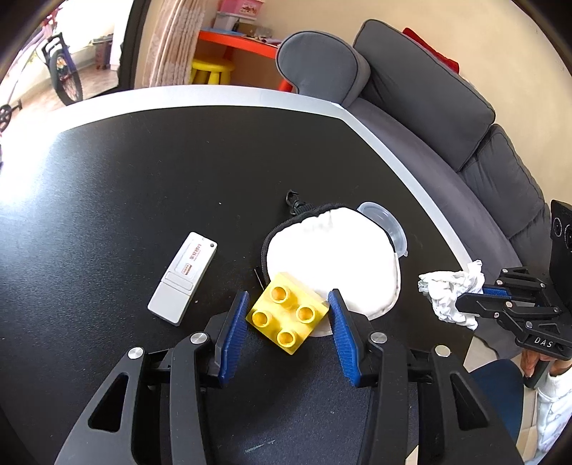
- Please report the distance between the lens and the surface at (149,289).
A) 11 centimeters B) 35 centimeters C) 16 centimeters D) 24 centimeters
- A) 11 centimeters
- Tell me how far into the scene the surface at (158,319) sits, measured from the camera.
A) 10 centimeters B) 6 centimeters
- A) 10 centimeters
- Compute the depth of the surface at (389,312) in camera coordinates.
A) 17 centimeters B) 8 centimeters
- A) 17 centimeters
- Can you tell if the surface at (269,428) is more than 6 centimeters away from the camera?
A) Yes B) No
- A) Yes
- Is the camera more than 29 centimeters away from the surface at (302,255)?
A) No B) Yes
- A) No
- I need to know: is the surface at (463,166) nearer the camera than the surface at (220,189) is?
A) No B) Yes
- A) No
- Tell me how far it is between the surface at (463,166) and the surface at (158,319).
A) 67 centimeters B) 95 centimeters C) 133 centimeters
- C) 133 centimeters
